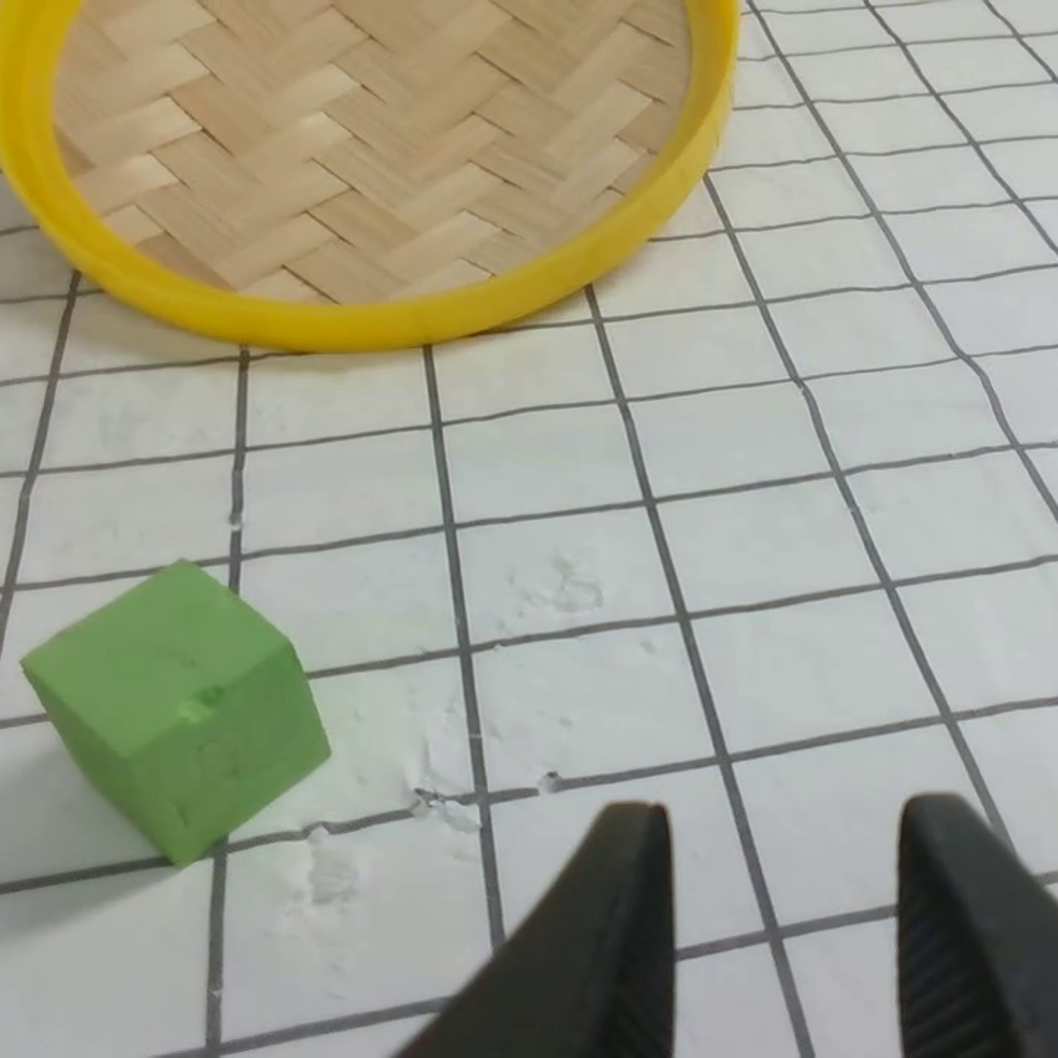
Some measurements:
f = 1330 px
> Between the woven yellow-rimmed lid at (346, 147) and the green cube at (178, 704), which is nearer the lens?
Options: the woven yellow-rimmed lid | the green cube
the green cube
> How about the green cube at (178, 704), does it exceed 0.06 m across?
Options: No | Yes
No
> How far from the woven yellow-rimmed lid at (346, 147) is the green cube at (178, 704)?
Options: 0.926 m | 0.235 m | 0.466 m | 1.838 m
0.235 m
